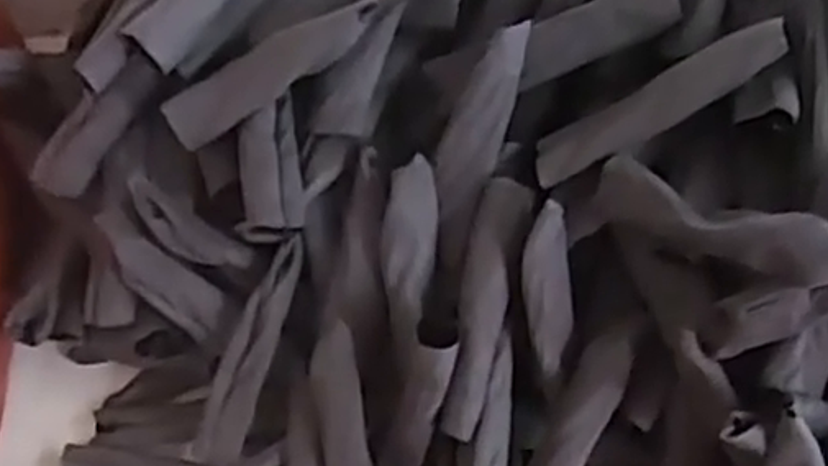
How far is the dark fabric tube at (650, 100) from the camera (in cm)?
54.2
